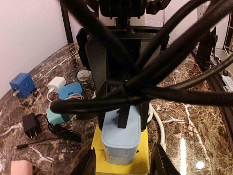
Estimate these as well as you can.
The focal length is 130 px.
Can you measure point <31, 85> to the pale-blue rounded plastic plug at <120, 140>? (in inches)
15.3

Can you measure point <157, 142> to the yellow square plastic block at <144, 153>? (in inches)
4.5

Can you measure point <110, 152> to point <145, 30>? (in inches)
4.7

